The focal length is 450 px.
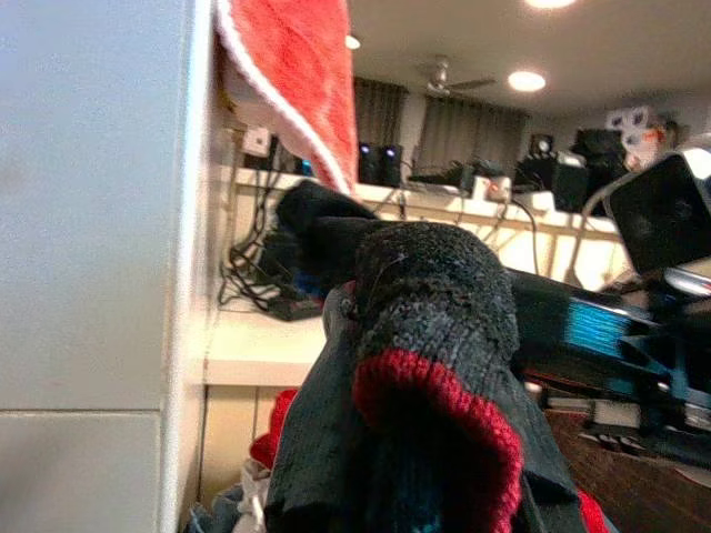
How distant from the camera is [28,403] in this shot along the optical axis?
25.7 centimetres

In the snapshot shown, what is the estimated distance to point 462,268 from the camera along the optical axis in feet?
0.213

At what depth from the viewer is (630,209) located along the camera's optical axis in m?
0.179

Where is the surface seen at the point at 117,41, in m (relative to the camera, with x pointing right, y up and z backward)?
(-0.129, 0.120, -0.238)

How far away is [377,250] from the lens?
0.073m

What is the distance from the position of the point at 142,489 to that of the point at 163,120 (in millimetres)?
229

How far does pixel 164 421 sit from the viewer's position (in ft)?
0.928

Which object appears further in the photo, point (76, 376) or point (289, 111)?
point (289, 111)

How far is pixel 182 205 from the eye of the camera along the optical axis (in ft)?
0.873

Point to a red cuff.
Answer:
(440, 388)

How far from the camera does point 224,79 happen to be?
0.326 m

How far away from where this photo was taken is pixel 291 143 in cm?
37.7

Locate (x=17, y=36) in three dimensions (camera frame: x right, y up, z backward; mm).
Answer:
(-171, 115, -225)

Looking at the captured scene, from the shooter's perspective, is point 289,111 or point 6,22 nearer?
point 6,22

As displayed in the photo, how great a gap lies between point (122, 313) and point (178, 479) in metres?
0.123

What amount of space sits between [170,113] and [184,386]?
0.173 metres

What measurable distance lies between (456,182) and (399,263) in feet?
3.395

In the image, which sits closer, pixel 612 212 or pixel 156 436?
pixel 612 212
